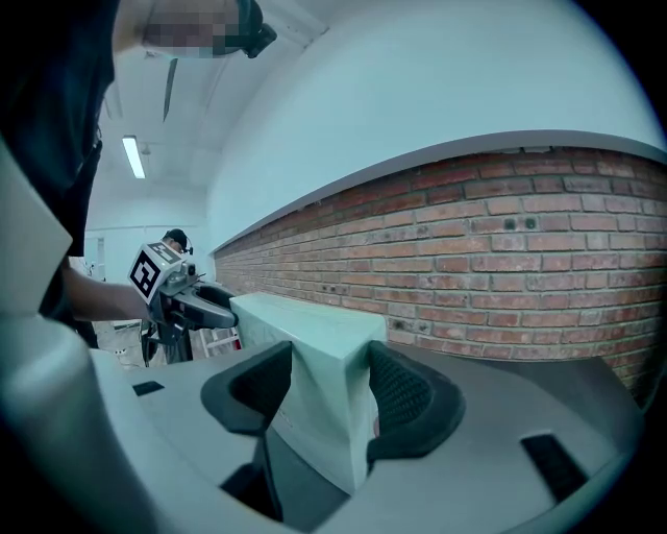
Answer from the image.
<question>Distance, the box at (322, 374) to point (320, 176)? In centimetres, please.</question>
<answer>about 67.8 centimeters</answer>
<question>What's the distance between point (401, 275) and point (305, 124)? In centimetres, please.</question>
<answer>about 83.5 centimeters</answer>
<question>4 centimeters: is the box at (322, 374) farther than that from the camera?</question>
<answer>yes</answer>
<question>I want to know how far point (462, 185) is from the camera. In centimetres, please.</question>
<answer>about 39.9 centimeters</answer>
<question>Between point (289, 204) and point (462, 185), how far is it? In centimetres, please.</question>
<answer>about 76.4 centimeters</answer>
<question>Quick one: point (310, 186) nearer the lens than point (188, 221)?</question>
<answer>yes</answer>
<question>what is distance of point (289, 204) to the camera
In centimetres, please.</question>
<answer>about 79.2 centimeters</answer>
